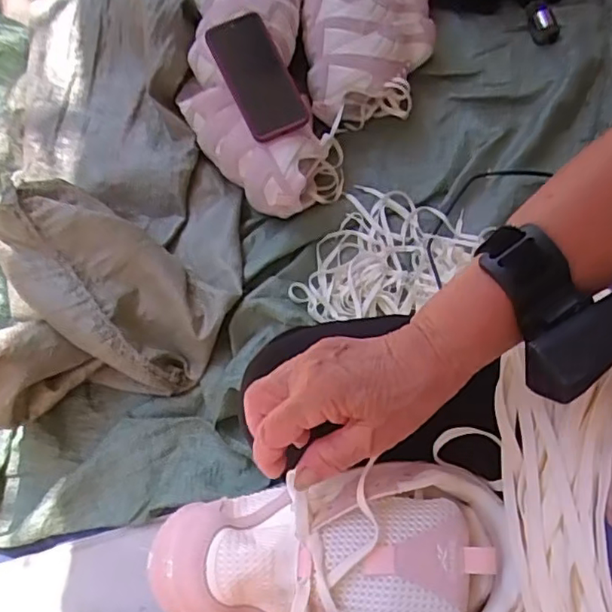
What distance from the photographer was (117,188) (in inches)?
36.17

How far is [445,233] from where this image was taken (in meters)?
0.854

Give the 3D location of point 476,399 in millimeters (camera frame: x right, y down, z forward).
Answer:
(111, 61, 369)

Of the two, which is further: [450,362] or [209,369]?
[209,369]

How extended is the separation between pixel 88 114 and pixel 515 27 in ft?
2.372

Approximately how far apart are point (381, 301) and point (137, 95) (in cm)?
48.2

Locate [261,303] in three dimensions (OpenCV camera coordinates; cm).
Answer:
(-5.7, -0.1, 80.2)

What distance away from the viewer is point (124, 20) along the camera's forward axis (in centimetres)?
93.9

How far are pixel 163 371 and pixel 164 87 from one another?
0.428m

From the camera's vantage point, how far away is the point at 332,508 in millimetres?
352

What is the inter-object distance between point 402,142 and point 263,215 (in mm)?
254

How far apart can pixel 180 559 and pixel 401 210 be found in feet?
2.217

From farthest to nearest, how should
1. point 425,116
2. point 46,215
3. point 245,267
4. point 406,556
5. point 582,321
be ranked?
point 425,116, point 245,267, point 46,215, point 406,556, point 582,321

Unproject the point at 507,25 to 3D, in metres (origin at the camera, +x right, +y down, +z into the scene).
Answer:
(0.355, -0.486, 1.057)

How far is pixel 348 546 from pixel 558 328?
0.573 feet

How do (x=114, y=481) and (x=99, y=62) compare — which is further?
(x=99, y=62)

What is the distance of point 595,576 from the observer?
0.291 meters

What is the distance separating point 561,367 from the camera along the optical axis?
0.286 meters

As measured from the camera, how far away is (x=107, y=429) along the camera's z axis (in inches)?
32.58

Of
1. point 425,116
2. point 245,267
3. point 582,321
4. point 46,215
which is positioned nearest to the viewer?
point 582,321

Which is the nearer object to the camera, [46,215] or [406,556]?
[406,556]

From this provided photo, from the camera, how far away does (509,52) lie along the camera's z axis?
3.324 ft

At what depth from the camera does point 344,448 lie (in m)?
0.315
